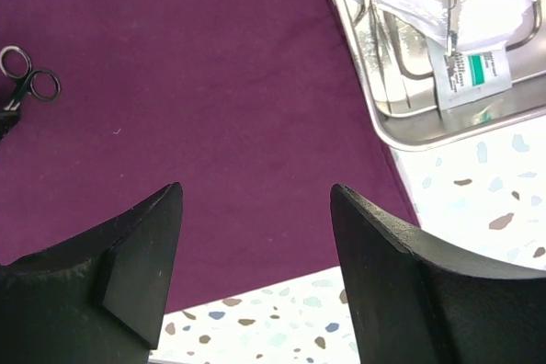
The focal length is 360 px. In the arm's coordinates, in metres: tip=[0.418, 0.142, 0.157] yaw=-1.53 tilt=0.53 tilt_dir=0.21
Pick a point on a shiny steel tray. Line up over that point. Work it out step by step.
Shiny steel tray: at (408, 119)
Spot straight below the gripper: (275, 110)
Error right in the image ≈ 0.101 m
Error up in the image ≈ -0.006 m
Image right, in the arm's axes = (cos(yaw), sin(yaw)) = (cos(-1.53), sin(-1.53)) = (0.041, -0.999)
Image up, in the arm's axes = (-sin(yaw), cos(yaw)) = (0.999, 0.041)
Move = error right × image right + error up × image up = 0.101 × (0.041, -0.999) + (-0.006) × (0.999, 0.041) = (-0.002, -0.101) m
New position = tip + move = (0.418, 0.142) + (-0.002, -0.101) = (0.416, 0.041) m
Distance to move = √((-0.002)² + (-0.101)²) = 0.101 m
Lined up to begin with (within 0.02 m)? 0.101 ≥ 0.02, so no
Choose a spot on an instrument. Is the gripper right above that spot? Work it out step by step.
Instrument: at (24, 83)
Spot straight below the gripper: (275, 110)
Error right in the image ≈ -0.203 m
Error up in the image ≈ 0.018 m
Image right, in the arm's axes = (cos(yaw), sin(yaw)) = (cos(-1.53), sin(-1.53)) = (0.041, -0.999)
Image up, in the arm's axes = (-sin(yaw), cos(yaw)) = (0.999, 0.041)
Move = error right × image right + error up × image up = -0.203 × (0.041, -0.999) + 0.018 × (0.999, 0.041) = (0.010, 0.204) m
New position = tip + move = (0.418, 0.142) + (0.010, 0.204) = (0.428, 0.346) m
Distance to move = √(0.010² + 0.204²) = 0.204 m
Lined up (within 0.02 m)? 0.204 ≥ 0.02, so no
